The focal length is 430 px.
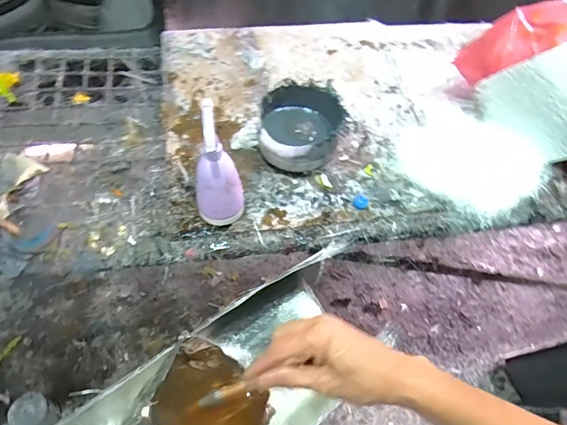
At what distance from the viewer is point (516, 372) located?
4.374 ft

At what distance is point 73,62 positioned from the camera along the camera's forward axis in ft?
3.387

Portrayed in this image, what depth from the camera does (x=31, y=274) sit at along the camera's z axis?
75.0 cm

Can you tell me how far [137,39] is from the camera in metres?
1.637

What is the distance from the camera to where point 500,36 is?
0.867 metres

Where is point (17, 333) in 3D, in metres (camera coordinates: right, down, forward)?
(-0.849, 0.387, 1.389)

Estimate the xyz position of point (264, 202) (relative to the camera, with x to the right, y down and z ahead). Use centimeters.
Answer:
(-3.8, -2.0, 84.4)

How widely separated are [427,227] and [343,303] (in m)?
0.739

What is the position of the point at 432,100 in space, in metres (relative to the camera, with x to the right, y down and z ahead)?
(0.345, -0.260, 1.003)

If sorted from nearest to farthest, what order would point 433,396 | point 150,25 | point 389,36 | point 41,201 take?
point 433,396 → point 41,201 → point 389,36 → point 150,25

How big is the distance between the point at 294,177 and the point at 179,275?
2.626 feet

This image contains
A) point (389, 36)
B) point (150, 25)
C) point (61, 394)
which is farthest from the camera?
point (150, 25)

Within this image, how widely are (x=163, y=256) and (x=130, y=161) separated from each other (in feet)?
0.778

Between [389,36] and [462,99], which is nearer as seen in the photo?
[462,99]

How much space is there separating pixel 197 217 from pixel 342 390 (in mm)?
508

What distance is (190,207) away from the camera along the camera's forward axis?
81.8 cm

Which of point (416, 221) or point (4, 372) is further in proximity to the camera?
point (4, 372)

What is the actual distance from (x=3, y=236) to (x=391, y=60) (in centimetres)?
91.0

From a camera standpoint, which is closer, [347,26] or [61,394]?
[347,26]

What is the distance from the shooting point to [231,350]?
1.767ft

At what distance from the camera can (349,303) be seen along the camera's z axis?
59.58 inches

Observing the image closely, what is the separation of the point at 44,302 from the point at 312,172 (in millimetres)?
1089

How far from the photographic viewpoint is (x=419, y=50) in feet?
3.561
